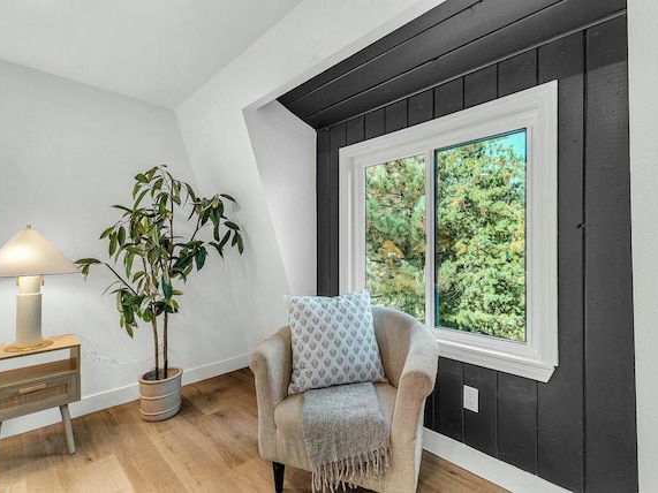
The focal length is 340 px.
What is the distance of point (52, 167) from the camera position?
213 centimetres

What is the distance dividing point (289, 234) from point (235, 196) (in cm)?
52

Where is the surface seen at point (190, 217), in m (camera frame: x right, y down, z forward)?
(-1.05, -0.22, 2.53)

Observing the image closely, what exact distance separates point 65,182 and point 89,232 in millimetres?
351

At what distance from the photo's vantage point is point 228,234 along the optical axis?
252cm

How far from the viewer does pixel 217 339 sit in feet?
9.69

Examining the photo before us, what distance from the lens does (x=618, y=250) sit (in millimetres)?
1316

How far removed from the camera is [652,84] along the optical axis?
0.68m

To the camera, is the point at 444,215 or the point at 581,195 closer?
the point at 581,195

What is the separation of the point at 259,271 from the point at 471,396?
65.0 inches

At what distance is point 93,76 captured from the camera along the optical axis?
213cm

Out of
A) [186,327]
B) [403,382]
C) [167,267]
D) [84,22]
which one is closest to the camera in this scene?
[403,382]

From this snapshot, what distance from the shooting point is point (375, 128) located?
7.22ft

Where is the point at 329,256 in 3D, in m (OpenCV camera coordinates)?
(0.00, 0.07, 2.50)

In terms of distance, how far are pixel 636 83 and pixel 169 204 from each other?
9.04 feet

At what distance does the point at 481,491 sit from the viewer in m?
1.60

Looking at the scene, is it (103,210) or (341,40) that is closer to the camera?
(341,40)

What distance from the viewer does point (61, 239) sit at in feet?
7.10

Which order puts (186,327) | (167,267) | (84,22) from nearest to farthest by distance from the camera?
(84,22) → (167,267) → (186,327)

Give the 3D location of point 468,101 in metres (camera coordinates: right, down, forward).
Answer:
(0.71, -0.74, 1.73)

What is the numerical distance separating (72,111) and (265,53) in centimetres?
145

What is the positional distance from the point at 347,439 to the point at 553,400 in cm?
92

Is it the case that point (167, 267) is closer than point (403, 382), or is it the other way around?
point (403, 382)
